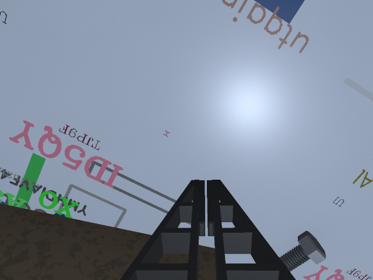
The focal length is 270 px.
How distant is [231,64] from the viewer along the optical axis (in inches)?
3.98

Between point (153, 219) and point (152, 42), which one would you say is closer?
point (152, 42)

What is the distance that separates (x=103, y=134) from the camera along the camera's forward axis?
0.375 ft

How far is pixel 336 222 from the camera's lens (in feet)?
0.414

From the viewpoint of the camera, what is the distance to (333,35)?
3.76 inches

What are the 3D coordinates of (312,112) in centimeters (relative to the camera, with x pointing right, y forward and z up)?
(5.1, 10.7, 1.1)

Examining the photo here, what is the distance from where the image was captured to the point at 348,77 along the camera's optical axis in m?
0.101

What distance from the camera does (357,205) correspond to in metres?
0.122

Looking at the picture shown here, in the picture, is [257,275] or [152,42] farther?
[152,42]

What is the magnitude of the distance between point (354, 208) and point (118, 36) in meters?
0.127

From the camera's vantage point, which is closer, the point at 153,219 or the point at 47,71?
the point at 47,71

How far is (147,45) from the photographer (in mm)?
100

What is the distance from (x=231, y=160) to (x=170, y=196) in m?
0.033

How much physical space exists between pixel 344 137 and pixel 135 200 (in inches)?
3.76

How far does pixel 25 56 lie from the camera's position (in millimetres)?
104

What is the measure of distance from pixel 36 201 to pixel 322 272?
14.7 centimetres

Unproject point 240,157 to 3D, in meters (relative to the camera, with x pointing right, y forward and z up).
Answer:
(0.023, 0.115, -0.007)
